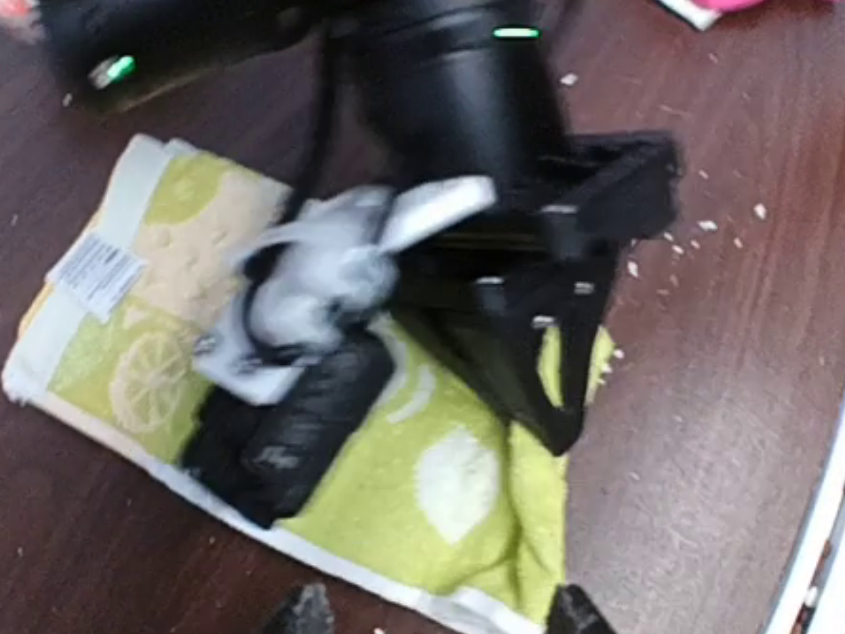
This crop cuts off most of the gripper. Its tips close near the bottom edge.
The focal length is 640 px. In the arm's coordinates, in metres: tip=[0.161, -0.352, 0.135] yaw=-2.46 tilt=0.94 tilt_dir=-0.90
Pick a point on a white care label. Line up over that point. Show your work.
White care label: pixel (98, 271)
Spot straight below the gripper: (434, 616)
Offset right in the image ≈ -0.136 m
Offset up in the image ≈ 0.122 m
Image right, in the arm's axes = (cos(yaw), sin(yaw)) = (cos(-2.46), sin(-2.46)) = (-0.777, -0.630)
Image up, in the arm's axes = (-sin(yaw), cos(yaw)) = (0.630, -0.777)
Move = offset right × image right + offset up × image up = -0.136 × (-0.777, -0.630) + 0.122 × (0.630, -0.777) = (0.183, -0.009) m
Goal = tip + move = (0.161, -0.352) + (0.183, -0.009) = (0.344, -0.361) m
Distance to move = √(0.183² + (-0.009)²) = 0.183 m
Already lined up (within 0.02 m)? 0.183 ≥ 0.02, so no
